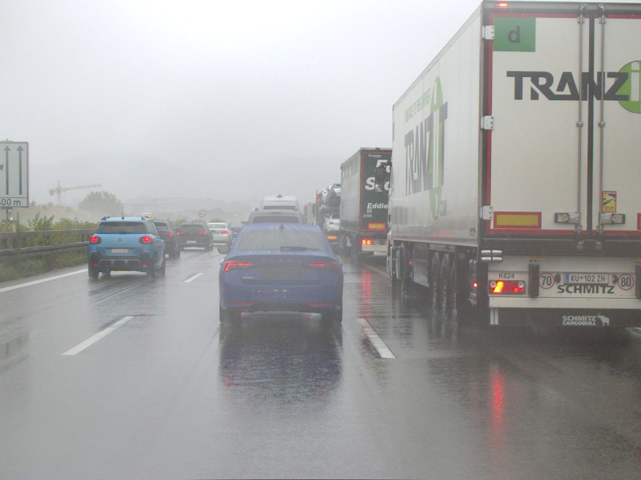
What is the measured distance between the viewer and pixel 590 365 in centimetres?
4016

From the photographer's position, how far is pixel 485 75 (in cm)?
1586

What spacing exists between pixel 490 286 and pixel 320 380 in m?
3.36

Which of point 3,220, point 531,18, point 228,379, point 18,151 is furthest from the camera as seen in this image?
point 18,151

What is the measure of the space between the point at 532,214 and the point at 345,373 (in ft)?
13.0

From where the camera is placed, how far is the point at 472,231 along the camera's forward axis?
1603cm

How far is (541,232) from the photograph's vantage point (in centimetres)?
1590

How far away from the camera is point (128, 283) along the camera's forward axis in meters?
34.4

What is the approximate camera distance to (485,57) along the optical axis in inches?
627

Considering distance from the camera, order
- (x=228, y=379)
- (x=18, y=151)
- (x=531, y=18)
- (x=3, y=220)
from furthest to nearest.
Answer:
(x=18, y=151) → (x=3, y=220) → (x=228, y=379) → (x=531, y=18)

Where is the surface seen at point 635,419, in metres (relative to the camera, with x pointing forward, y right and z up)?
(39.77, 9.10, -5.14)

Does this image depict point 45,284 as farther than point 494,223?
Yes

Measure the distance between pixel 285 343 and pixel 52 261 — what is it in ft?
74.6

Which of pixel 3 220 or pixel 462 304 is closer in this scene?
pixel 462 304

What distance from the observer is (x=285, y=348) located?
18462mm

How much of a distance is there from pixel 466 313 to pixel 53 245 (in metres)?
27.7

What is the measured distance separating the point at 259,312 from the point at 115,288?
24.1 m

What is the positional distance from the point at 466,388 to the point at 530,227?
6.56 ft

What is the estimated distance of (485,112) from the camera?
1593 centimetres

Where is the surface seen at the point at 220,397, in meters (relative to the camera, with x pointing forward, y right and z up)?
(18.35, -1.33, -2.10)

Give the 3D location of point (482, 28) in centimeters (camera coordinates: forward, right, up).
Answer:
(1594, 188, 244)

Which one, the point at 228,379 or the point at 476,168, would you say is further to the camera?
the point at 228,379

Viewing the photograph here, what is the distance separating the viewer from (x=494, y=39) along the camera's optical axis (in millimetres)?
15887
